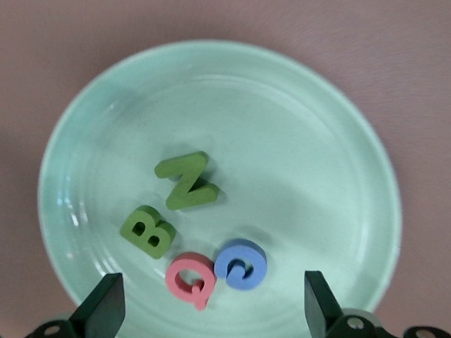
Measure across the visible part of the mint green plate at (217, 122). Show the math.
Physical span: about 19.4 cm
Opposite edges: (38, 203), (400, 203)
Span in pixels = 400 - 38 = 362 px
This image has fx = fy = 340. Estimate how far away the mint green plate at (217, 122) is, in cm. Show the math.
Depth = focal length * physical span / span in pixels = 340 * 19.4 / 362 = 18.2 cm
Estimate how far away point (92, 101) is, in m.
0.176
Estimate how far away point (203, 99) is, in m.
0.184
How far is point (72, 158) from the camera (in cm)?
19.0
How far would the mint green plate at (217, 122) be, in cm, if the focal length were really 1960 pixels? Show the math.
Depth = focal length * physical span / span in pixels = 1960 * 19.4 / 362 = 105.0 cm
